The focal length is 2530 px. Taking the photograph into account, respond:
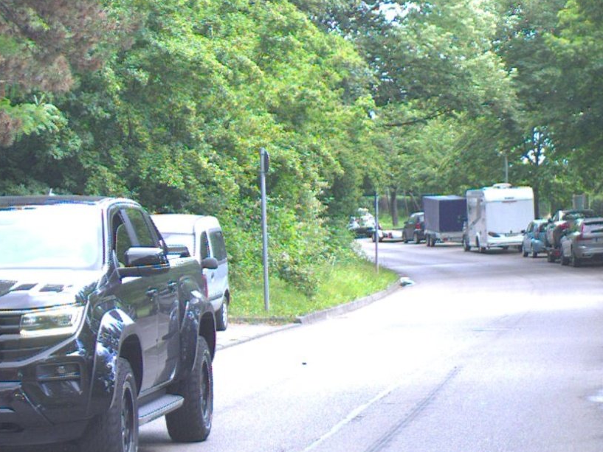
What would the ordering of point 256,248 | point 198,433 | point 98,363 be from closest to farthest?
1. point 98,363
2. point 198,433
3. point 256,248

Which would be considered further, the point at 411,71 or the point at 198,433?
the point at 411,71

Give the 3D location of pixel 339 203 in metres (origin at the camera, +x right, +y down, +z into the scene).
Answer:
(0.89, -0.52, 58.82)

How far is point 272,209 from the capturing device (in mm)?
48151

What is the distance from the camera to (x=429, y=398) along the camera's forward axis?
23267mm

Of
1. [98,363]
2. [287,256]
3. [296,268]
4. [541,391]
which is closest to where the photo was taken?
[98,363]

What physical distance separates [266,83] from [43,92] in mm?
9799

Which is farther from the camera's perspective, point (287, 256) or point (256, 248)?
point (256, 248)

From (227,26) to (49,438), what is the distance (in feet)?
116

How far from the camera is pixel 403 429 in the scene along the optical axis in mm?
19649

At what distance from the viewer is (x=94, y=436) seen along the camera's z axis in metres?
15.4

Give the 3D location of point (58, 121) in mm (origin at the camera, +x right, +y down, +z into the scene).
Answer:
(-3769, -1620, 39169)

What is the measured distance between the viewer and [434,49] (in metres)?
76.4

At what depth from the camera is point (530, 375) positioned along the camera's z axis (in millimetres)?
26684

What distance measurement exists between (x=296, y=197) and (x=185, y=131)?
274 inches

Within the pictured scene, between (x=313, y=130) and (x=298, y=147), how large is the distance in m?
0.48

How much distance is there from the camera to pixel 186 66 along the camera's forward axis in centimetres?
4437

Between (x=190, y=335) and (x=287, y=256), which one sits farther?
(x=287, y=256)

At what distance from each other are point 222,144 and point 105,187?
2240 millimetres

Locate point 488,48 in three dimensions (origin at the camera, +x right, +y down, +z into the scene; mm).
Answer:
(5798, -5492, 78872)

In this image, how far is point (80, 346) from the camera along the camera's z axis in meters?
15.3

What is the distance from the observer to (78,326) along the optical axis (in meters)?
15.3

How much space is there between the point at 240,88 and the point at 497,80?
36422mm
